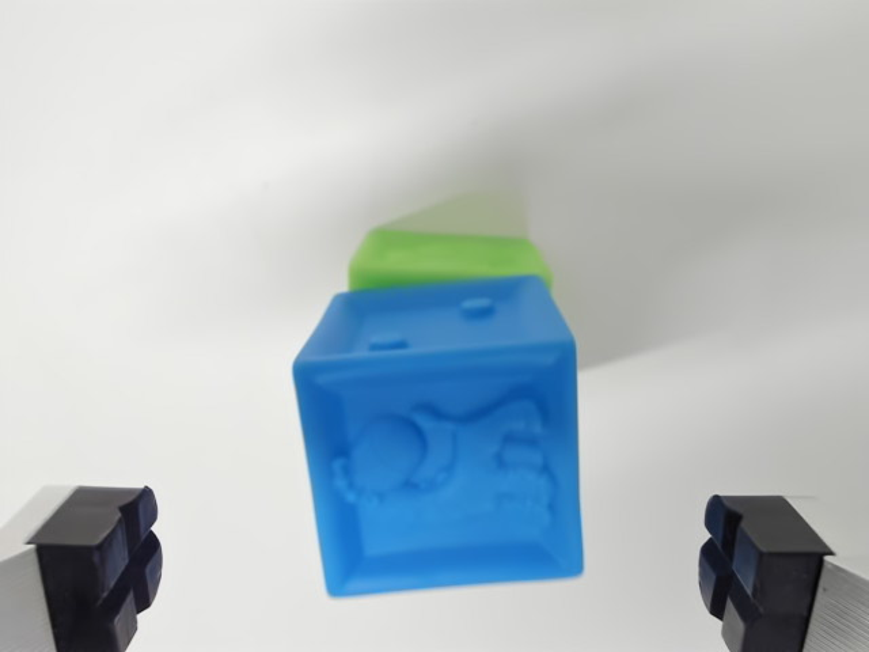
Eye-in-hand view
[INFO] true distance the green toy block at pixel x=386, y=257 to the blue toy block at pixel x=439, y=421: 7.2 centimeters
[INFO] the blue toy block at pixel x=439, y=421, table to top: 10.6 centimeters
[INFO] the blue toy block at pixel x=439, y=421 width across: 5.2 centimeters
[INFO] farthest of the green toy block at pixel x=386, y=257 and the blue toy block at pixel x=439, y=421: the green toy block
